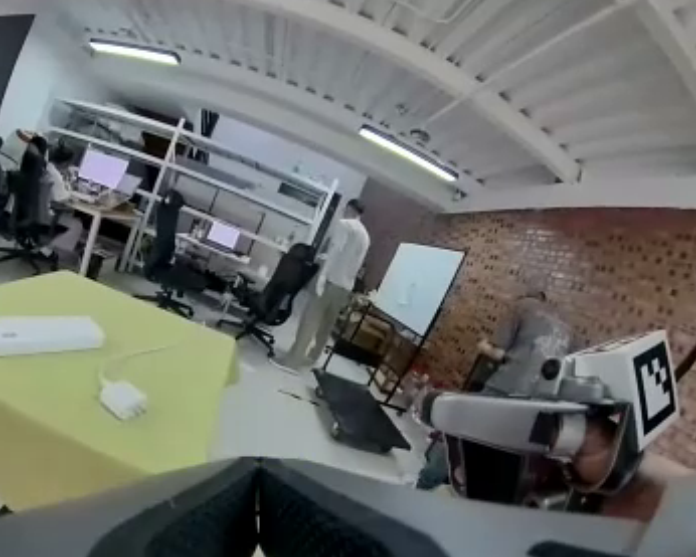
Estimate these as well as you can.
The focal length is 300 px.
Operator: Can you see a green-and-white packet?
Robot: no
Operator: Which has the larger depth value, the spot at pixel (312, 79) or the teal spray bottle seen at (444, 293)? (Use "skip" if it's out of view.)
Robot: skip
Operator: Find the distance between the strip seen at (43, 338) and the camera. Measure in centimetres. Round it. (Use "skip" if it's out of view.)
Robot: 34 centimetres
